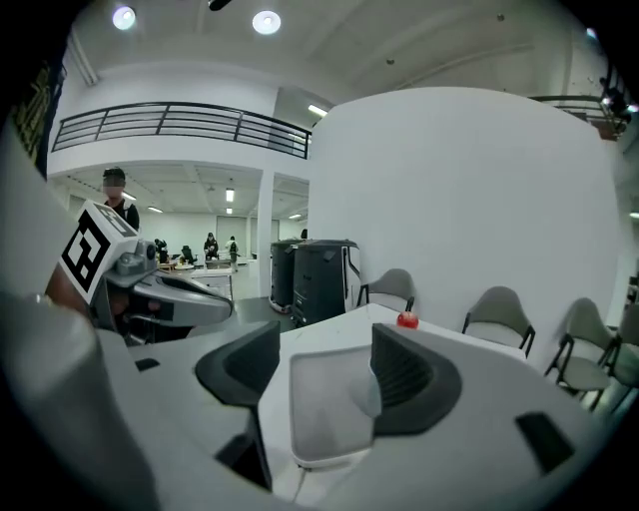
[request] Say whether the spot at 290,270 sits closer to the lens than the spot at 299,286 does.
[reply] no
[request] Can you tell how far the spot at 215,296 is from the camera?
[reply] About 0.15 metres.
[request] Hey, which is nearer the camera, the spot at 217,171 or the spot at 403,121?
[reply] The spot at 403,121, by the look of it.
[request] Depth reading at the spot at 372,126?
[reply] About 1.60 metres.
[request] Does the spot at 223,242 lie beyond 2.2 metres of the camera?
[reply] yes
